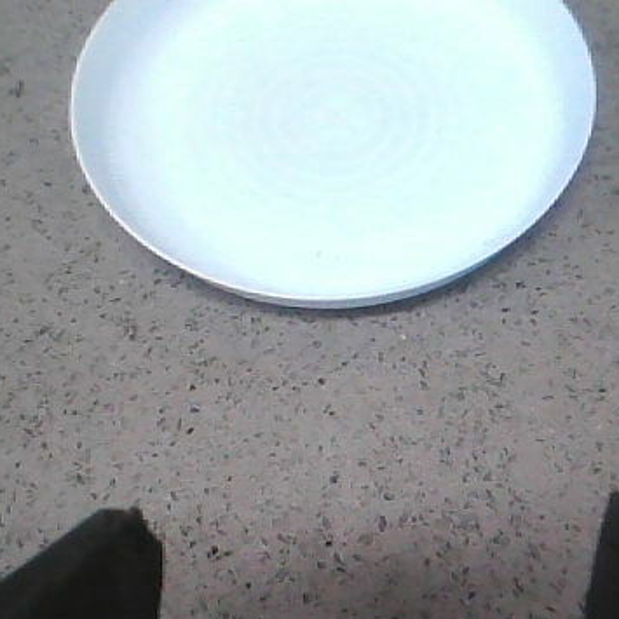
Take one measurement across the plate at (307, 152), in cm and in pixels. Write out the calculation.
Physical size ≈ 17.1 cm
Edge pixels: (77, 153), (581, 153)
Size in pixels = 581 − 77 = 504 px
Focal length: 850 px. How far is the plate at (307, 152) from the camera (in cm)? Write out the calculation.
Distance = focal length × physical size ÷ size in pixels = 850 × 17.1 ÷ 504 = 28.8 cm
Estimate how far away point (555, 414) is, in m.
0.27
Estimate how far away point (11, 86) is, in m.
0.33
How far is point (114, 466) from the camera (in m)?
0.26
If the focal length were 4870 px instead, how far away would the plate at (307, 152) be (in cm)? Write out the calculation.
Distance = focal length × physical size ÷ size in pixels = 4870 × 17.1 ÷ 504 = 165.2 cm
